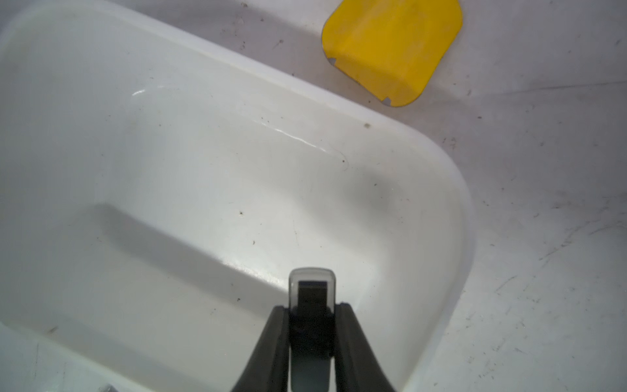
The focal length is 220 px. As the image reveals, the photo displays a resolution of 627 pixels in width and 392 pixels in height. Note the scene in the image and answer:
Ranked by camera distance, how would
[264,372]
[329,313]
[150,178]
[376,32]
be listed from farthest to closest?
[150,178] > [376,32] > [329,313] > [264,372]

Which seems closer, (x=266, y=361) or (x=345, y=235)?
(x=266, y=361)

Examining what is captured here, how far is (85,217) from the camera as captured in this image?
0.584 ft

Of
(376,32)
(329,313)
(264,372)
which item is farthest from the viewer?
(376,32)

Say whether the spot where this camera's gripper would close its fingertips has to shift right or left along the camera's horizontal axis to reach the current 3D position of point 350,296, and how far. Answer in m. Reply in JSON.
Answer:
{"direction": "right", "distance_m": 0.031}

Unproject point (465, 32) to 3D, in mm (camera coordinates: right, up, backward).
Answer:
(109, 104, -153)

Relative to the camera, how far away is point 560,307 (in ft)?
0.525

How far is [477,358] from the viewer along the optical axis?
0.167 meters

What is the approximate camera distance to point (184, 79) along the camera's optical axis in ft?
0.539

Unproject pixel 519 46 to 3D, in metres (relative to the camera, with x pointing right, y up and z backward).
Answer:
(0.145, 0.094, -0.151)

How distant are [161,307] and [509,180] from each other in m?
0.284

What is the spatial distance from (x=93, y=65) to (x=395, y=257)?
251 millimetres

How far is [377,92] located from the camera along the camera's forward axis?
0.148 m

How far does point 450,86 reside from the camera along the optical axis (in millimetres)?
155

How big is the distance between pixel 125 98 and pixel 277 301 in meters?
0.188

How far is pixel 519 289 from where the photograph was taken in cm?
16.1

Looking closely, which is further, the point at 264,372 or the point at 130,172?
the point at 130,172

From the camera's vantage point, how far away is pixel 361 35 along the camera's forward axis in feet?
0.470

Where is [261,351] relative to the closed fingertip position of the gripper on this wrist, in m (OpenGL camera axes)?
(-0.016, 0.004, 0.026)

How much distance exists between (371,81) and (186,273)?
194mm

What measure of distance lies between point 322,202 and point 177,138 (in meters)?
0.120

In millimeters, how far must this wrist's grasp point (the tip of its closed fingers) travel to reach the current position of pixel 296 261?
74

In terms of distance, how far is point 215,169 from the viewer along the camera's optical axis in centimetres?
16.8

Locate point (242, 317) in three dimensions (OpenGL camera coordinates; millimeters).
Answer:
(-54, -93, -177)

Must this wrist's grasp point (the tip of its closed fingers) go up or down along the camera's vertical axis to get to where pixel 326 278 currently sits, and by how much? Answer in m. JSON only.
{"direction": "up", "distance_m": 0.020}

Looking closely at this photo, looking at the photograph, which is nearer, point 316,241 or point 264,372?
point 264,372

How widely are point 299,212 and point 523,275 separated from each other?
0.170 meters
